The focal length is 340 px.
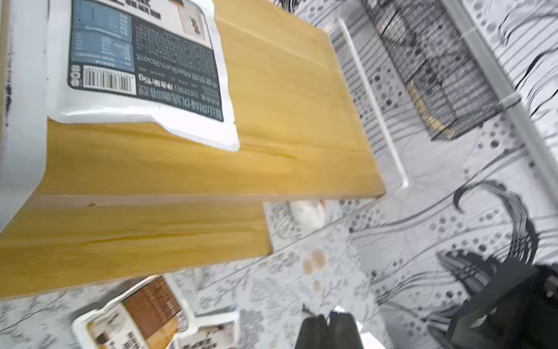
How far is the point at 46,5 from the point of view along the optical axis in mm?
150

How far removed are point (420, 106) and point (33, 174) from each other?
663 mm

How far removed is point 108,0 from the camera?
0.19 metres

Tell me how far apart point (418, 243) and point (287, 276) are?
0.35 meters

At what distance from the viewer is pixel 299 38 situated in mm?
341

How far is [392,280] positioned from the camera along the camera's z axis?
2.810ft

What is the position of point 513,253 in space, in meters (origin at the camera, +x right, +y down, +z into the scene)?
(0.488, 0.152, 0.669)

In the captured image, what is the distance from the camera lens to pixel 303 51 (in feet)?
1.10

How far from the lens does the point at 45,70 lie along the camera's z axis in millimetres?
139

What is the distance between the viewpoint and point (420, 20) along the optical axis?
704 mm

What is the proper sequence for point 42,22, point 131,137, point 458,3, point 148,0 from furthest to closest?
point 458,3 → point 148,0 → point 131,137 → point 42,22

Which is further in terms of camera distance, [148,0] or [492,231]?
[492,231]

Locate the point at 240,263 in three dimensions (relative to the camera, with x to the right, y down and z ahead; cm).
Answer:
(-6.0, 13.8, 61.0)

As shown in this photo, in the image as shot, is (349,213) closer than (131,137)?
No

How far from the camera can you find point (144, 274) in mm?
343

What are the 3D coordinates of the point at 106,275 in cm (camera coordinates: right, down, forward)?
(-14.2, 7.8, 32.1)

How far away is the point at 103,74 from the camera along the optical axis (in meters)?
0.17

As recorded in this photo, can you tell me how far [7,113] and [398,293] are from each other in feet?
2.87

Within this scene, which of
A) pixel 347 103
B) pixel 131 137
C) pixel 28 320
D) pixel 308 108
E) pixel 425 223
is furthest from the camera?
pixel 425 223

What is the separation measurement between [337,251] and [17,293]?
0.61 meters

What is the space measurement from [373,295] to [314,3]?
2.156 ft

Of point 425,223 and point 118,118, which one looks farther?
point 425,223

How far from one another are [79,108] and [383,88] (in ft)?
2.54
